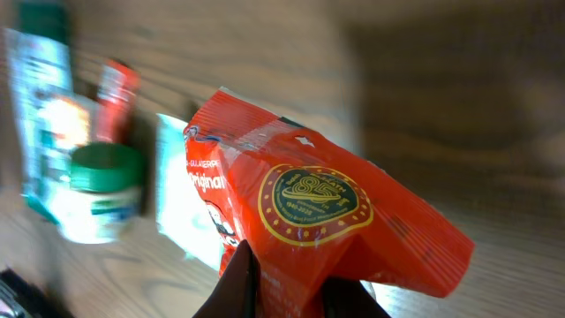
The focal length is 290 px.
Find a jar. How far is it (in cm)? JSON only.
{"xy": [107, 163], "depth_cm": 26.2}
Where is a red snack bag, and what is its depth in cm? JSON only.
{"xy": [328, 219], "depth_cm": 7.1}
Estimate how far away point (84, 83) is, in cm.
32.9
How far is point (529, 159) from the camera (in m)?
0.15
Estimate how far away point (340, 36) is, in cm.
18.1
